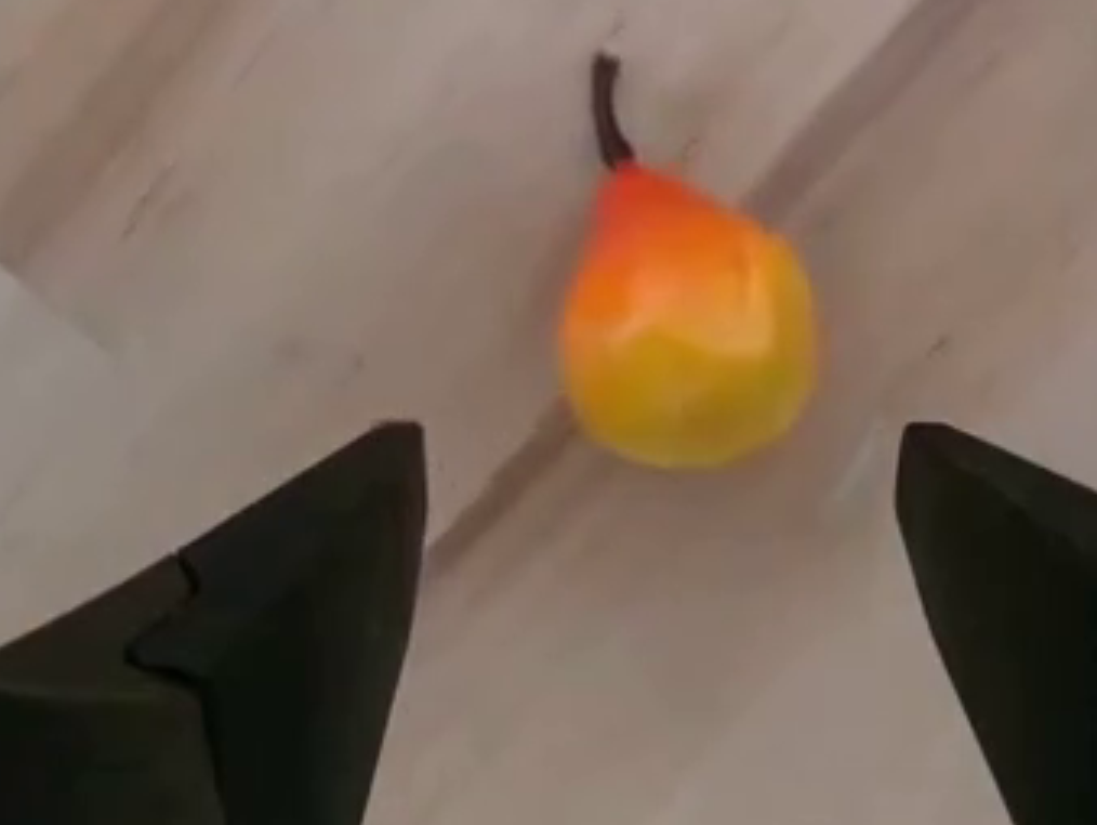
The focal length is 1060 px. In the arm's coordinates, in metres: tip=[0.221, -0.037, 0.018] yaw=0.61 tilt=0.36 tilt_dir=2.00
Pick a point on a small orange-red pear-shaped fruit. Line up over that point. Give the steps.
Small orange-red pear-shaped fruit: at (683, 329)
Spot straight below the gripper: (660, 467)
Gap right in the image ≈ 0.001 m
Gap up in the image ≈ 0.016 m
Image right, in the arm's axes = (cos(yaw), sin(yaw)) = (cos(0.61), sin(0.61)) = (0.820, 0.573)
Image up, in the arm's axes = (-sin(yaw), cos(yaw)) = (-0.573, 0.820)
Move = gap right × image right + gap up × image up = 0.001 × (0.820, 0.573) + 0.016 × (-0.573, 0.820) = (-0.008, 0.014) m
Target = tip + move = (0.221, -0.037) + (-0.008, 0.014) = (0.213, -0.023) m
Length of the move = √((-0.008)² + 0.014²) = 0.016 m
Lined up before moving (within 0.02 m)? 0.016 < 0.02, so yes
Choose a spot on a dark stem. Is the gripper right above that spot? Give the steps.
Dark stem: at (618, 154)
Spot straight below the gripper: (660, 467)
Gap right in the image ≈ -0.003 m
Gap up in the image ≈ 0.038 m
Image right, in the arm's axes = (cos(yaw), sin(yaw)) = (cos(0.61), sin(0.61)) = (0.820, 0.573)
Image up, in the arm's axes = (-sin(yaw), cos(yaw)) = (-0.573, 0.820)
Move = gap right × image right + gap up × image up = -0.003 × (0.820, 0.573) + 0.038 × (-0.573, 0.820) = (-0.024, 0.029) m
Target = tip + move = (0.221, -0.037) + (-0.024, 0.029) = (0.197, -0.008) m
Length of the move = √((-0.024)² + 0.029²) = 0.038 m
Lined up (within 0.02 m)? 0.038 ≥ 0.02, so no
